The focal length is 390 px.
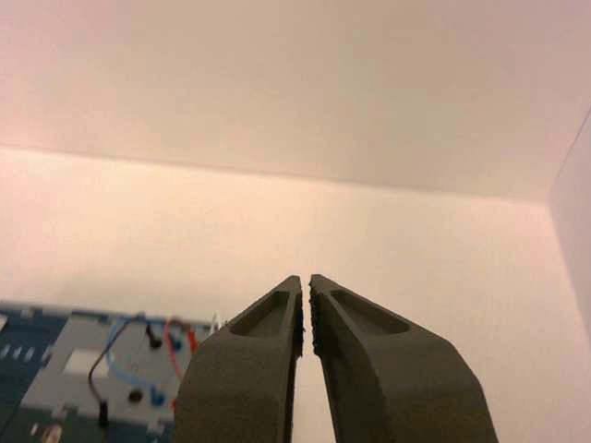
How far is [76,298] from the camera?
564 mm

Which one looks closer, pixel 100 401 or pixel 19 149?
pixel 100 401

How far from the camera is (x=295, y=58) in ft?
1.864

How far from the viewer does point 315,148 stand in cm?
66.5

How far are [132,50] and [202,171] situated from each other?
24.4 centimetres

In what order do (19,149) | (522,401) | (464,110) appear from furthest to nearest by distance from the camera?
(19,149)
(464,110)
(522,401)

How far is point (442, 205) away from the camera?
0.675 metres

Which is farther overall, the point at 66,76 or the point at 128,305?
the point at 66,76

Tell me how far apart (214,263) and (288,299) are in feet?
1.667

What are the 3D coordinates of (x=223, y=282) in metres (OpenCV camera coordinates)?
(-0.106, 0.091, 0.578)

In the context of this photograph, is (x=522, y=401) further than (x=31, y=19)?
No

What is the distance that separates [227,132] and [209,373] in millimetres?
643

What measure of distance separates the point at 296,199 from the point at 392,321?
608 millimetres

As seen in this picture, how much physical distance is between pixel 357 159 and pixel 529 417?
420 mm

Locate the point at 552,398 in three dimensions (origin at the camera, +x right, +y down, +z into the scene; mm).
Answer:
(290, 200, 450)

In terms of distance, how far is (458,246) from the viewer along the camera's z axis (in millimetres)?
611

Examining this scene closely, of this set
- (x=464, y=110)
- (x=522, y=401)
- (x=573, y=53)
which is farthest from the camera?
(x=464, y=110)

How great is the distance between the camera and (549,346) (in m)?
0.494

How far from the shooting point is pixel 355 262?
23.48 inches

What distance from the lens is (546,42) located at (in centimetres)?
49.3

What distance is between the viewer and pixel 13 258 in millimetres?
620

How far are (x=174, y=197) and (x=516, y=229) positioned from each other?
0.580 metres

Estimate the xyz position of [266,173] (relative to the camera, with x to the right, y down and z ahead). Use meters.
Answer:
(-0.054, -0.088, 0.726)
